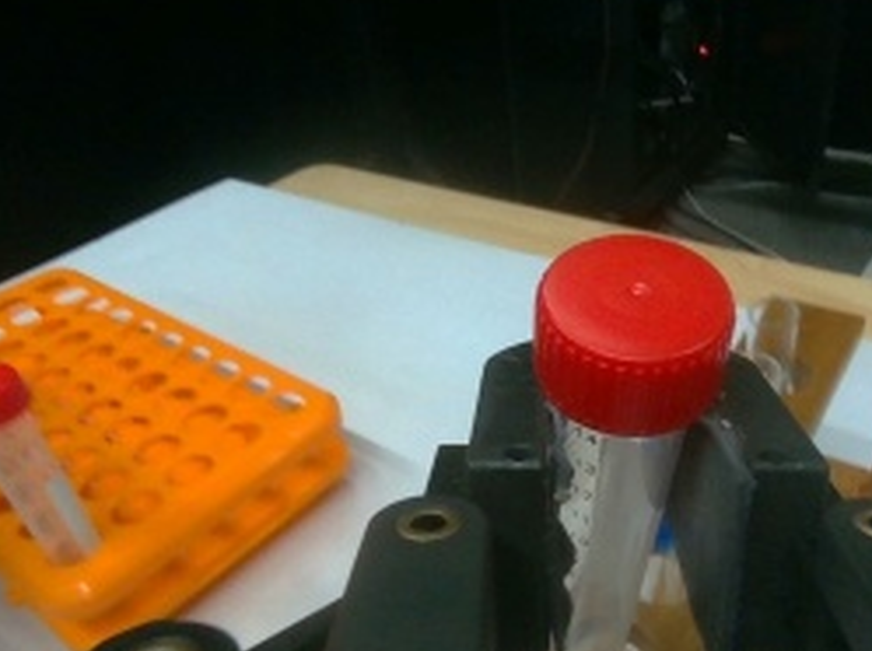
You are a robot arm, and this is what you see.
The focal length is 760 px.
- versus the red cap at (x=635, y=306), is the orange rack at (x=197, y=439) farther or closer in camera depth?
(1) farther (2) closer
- 1
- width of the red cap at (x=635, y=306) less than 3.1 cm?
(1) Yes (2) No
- 1
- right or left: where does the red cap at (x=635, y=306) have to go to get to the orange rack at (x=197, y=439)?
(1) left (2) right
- 1
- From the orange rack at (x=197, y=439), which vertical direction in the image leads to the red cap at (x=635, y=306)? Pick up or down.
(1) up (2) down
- 1
